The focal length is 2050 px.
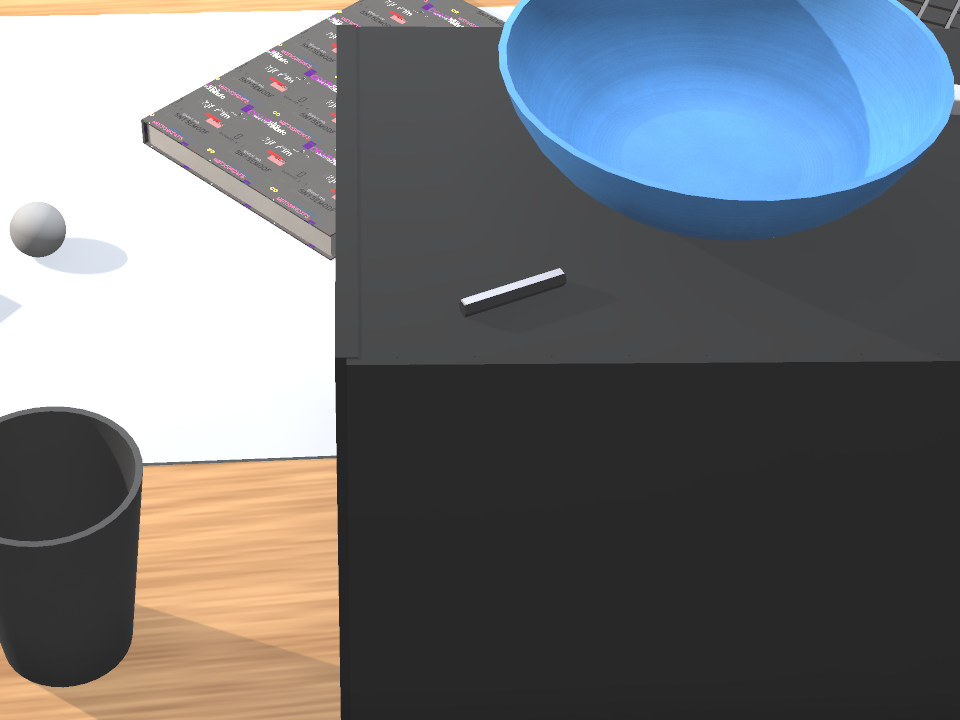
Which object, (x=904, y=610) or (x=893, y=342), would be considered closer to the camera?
(x=893, y=342)

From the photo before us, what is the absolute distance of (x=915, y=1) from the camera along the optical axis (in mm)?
1296

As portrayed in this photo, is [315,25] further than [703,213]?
Yes

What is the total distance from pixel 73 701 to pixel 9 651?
0.115ft

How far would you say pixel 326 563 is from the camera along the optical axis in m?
0.95

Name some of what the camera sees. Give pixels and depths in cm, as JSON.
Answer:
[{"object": "cup", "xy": [79, 574], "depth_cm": 83.6}]

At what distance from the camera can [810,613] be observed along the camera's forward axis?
828 millimetres

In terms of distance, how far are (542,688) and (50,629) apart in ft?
0.68

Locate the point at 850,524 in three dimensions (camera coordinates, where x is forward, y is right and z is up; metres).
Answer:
(0.794, 0.143, -0.064)

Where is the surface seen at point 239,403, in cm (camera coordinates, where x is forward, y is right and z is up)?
(102.6, -12.0, -2.2)

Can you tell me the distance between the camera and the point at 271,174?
1138mm

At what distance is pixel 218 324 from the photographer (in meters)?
1.07

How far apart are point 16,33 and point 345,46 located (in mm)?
457

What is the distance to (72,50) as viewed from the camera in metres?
1.25

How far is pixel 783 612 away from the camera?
2.714ft

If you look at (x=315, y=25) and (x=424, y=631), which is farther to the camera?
(x=315, y=25)

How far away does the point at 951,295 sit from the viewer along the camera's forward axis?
0.77m

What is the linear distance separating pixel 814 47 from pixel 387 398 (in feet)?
0.80
